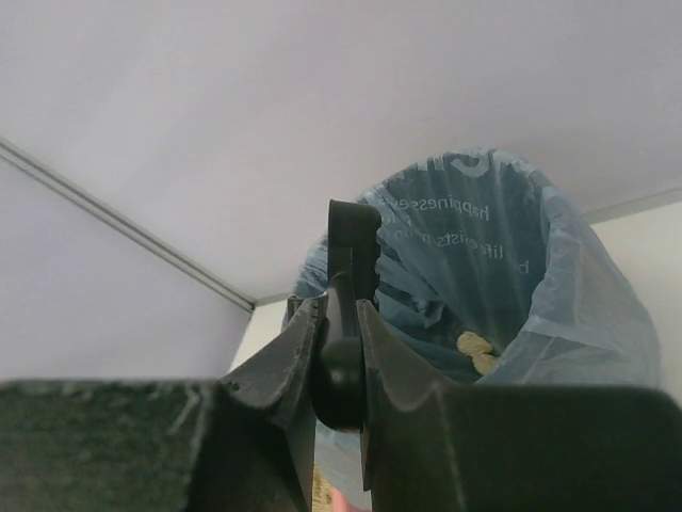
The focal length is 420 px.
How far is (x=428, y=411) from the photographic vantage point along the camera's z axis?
0.039 m

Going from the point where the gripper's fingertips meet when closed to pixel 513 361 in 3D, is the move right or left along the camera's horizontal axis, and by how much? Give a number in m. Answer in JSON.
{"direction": "right", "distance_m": 0.083}

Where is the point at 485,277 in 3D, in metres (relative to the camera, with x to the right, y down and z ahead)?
(0.139, 0.018, 0.405)

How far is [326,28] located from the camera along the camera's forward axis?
437 mm

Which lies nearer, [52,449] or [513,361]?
[52,449]

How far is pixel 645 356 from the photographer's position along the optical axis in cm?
23.5

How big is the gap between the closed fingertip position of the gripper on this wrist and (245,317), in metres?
0.985

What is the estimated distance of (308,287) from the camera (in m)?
0.382

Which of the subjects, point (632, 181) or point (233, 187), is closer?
point (632, 181)

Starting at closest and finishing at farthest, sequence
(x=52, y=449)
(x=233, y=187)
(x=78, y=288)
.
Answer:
1. (x=52, y=449)
2. (x=233, y=187)
3. (x=78, y=288)

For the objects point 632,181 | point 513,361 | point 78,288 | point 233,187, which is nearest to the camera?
point 513,361

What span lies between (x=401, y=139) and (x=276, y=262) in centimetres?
44.6

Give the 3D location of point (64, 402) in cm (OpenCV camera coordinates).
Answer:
(-2.2, 1.2, 3.3)

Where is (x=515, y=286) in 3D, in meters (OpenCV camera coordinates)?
(0.157, 0.025, 0.376)

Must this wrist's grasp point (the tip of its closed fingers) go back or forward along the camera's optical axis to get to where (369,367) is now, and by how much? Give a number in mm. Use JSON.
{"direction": "back", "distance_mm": 63}

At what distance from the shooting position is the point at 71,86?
0.619 meters

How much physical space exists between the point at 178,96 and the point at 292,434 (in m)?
0.613

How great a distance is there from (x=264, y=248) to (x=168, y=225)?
21.9cm

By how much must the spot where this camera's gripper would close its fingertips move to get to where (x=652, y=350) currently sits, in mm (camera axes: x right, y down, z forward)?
(184, 36, 93)

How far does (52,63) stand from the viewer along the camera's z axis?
1.943 feet

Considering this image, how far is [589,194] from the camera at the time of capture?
0.518m

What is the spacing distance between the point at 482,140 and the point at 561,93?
97 mm

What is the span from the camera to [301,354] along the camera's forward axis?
9.3 cm

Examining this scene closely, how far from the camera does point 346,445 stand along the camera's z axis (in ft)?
0.842

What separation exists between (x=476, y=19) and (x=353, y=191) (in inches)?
11.65

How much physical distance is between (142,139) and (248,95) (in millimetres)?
245

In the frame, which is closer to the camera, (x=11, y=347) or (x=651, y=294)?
(x=651, y=294)
